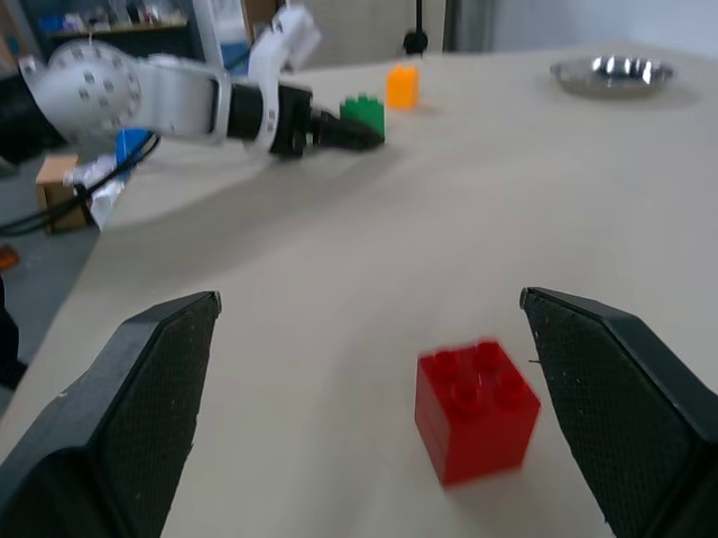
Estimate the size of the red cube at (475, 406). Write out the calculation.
True size ≈ 4.7 cm
Edges: (458, 348), (496, 474)
Apparent size = √((496 − 458)² + (474 − 348)²) = 132 px
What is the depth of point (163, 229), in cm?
32.4
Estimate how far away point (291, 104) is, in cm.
37.4
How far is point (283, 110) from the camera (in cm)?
37.1
